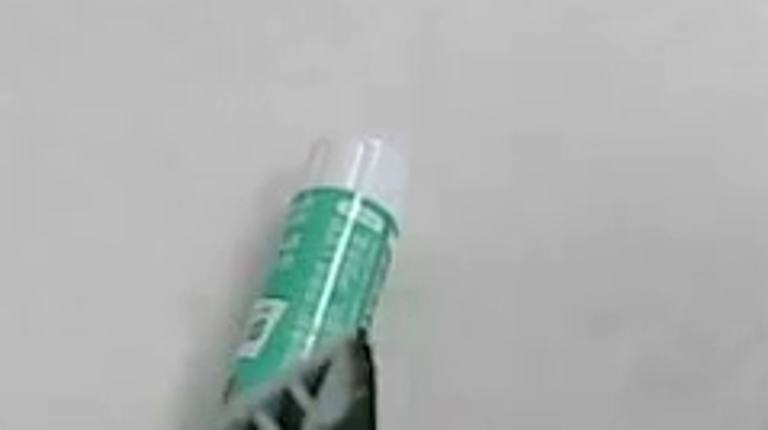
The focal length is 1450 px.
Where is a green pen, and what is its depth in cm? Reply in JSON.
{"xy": [316, 271], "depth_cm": 23.8}
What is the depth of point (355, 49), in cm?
28.9
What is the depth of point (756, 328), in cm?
24.6
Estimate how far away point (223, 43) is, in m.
0.291
